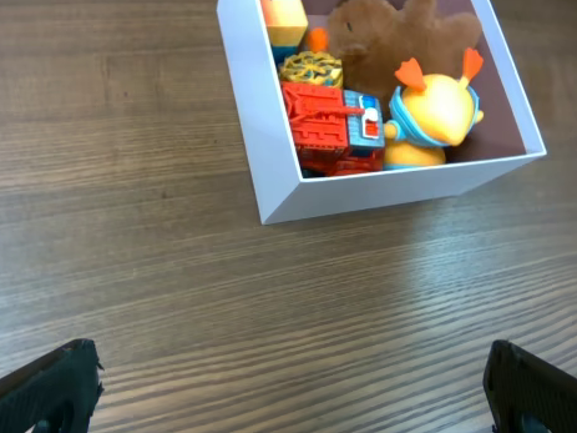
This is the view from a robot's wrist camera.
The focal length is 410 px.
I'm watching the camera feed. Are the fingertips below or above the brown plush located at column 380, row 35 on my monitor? In the picture, the fingertips are below the brown plush located at column 380, row 35.
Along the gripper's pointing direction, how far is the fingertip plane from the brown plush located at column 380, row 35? It's 25.2 centimetres.
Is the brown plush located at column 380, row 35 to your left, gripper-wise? No
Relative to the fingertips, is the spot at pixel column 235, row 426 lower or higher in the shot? In the shot, the spot at pixel column 235, row 426 appears lower than the fingertips.
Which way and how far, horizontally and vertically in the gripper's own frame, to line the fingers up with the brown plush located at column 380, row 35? The gripper should go 6.3 centimetres right and 6.2 centimetres up.
